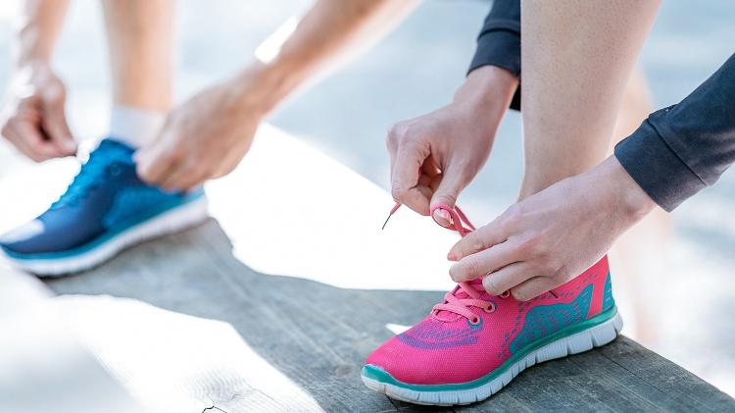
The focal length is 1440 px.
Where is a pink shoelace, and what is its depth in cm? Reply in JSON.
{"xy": [461, 286], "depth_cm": 144.2}
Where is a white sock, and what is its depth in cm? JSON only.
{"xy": [134, 125], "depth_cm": 191.6}
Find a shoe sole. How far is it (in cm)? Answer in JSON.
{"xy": [509, 373], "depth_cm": 142.4}
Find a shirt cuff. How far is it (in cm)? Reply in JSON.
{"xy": [658, 167], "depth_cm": 130.3}
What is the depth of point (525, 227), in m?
1.343
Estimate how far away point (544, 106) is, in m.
1.404
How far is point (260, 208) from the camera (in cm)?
197.7
